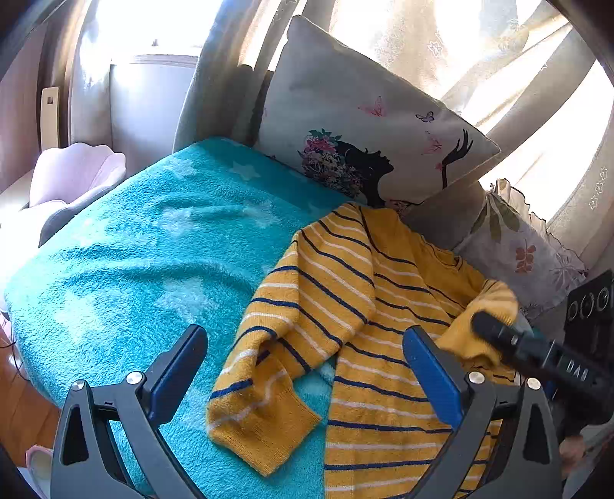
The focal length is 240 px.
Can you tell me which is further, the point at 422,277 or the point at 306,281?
the point at 422,277

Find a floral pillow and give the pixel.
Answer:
(518, 246)

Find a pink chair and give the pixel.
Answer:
[73, 173]

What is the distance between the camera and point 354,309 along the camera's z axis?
246mm

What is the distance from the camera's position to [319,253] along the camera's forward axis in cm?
29.6

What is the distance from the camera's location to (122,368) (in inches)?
5.29

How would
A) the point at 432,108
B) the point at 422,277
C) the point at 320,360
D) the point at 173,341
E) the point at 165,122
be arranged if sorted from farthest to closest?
the point at 165,122
the point at 422,277
the point at 432,108
the point at 320,360
the point at 173,341

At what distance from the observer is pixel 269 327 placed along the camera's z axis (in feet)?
0.561

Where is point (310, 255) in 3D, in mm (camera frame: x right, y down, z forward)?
(6, -2, 290)

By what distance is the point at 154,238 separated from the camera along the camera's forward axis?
22.7 centimetres

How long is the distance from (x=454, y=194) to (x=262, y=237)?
1.352 ft

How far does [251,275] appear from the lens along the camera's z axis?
238mm

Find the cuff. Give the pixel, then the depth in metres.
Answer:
(261,426), 0.137 metres

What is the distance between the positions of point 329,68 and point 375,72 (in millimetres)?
65

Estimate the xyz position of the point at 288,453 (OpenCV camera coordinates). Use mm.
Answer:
(-13, 149, 133)

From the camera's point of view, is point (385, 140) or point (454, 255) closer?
point (385, 140)

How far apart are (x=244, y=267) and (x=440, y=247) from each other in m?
0.469

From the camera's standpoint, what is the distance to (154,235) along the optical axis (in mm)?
230

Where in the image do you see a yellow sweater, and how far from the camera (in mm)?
[384,307], 286 mm

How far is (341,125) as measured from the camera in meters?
0.311

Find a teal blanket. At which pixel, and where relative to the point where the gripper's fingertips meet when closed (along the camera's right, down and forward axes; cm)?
(134, 269), offset (-16.9, -2.3, 5.9)

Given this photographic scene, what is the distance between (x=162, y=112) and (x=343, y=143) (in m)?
0.569
